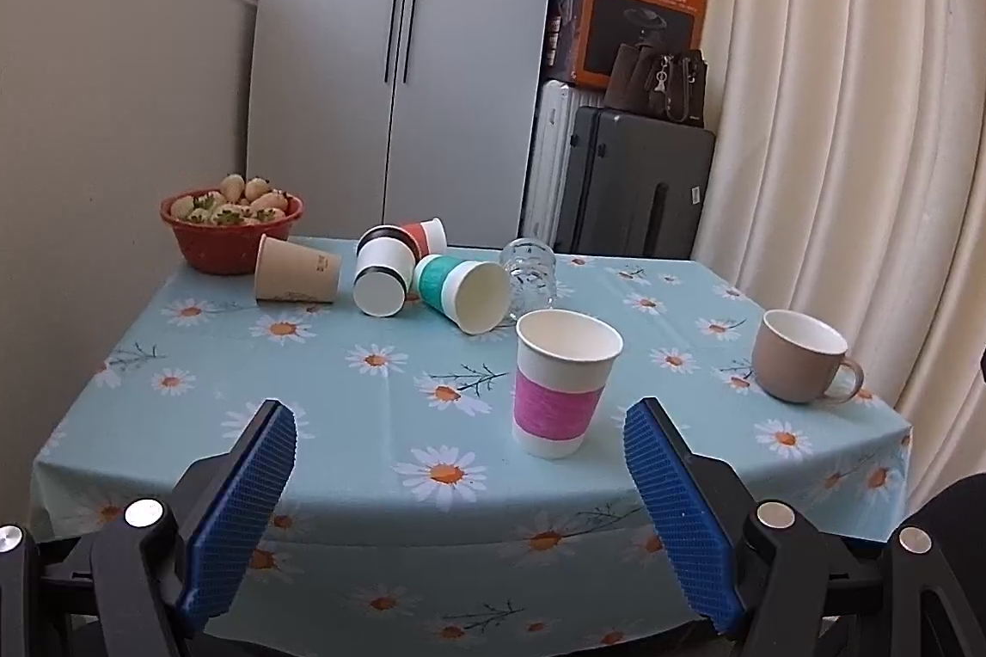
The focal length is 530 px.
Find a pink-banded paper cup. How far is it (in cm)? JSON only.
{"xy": [548, 403], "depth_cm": 34.6}
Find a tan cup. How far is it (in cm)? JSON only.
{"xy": [797, 353], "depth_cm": 42.9}
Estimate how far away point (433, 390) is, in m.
0.435
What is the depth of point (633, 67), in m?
1.436
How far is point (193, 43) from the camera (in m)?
1.155
